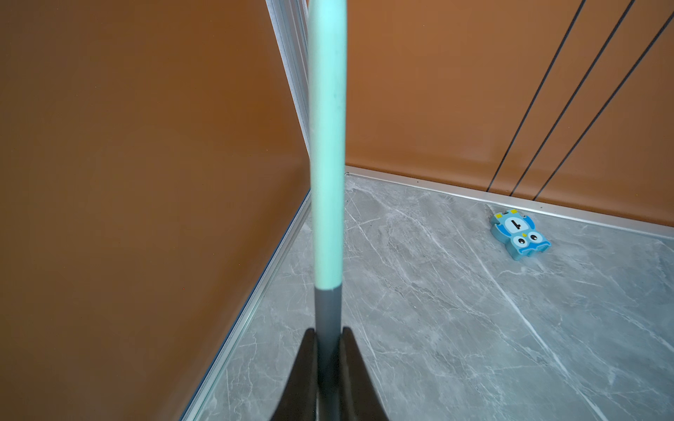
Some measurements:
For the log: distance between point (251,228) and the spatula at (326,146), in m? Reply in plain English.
Straight-line distance, point (251,228) to the spatula at (326,146): 0.348 meters.
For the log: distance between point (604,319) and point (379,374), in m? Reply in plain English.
Straight-line distance, point (604,319) to point (379,374): 0.286 meters.
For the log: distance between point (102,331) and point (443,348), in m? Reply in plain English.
Straight-line distance, point (102,331) to point (443,348): 0.377 meters.
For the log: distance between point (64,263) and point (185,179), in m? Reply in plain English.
Straight-line distance, point (64,263) to point (185,179): 0.120 meters.
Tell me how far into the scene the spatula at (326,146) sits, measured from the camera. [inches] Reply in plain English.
The range from the camera to the spatula at (326,146) is 2.9 inches.
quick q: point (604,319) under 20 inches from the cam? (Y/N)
Y
